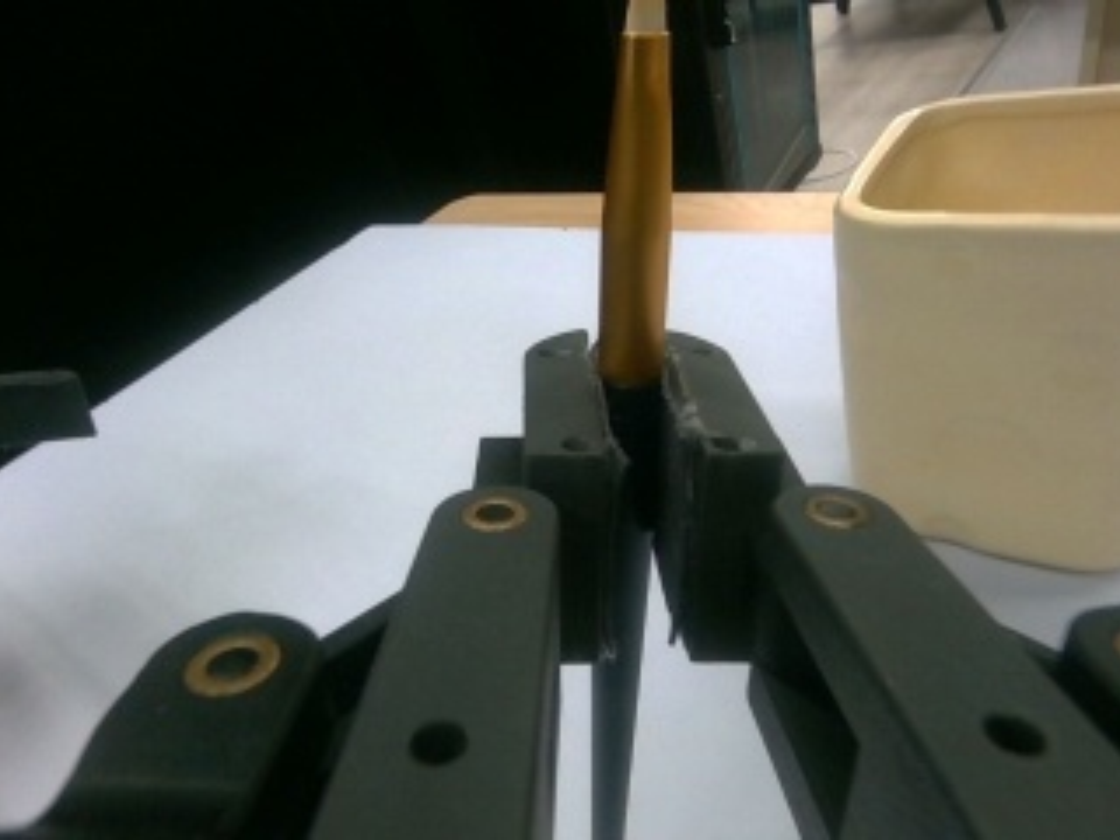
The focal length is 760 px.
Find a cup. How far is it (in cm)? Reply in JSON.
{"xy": [1058, 292], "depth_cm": 16.3}
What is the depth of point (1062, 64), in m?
2.29
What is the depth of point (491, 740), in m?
0.05
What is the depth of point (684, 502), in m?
0.09
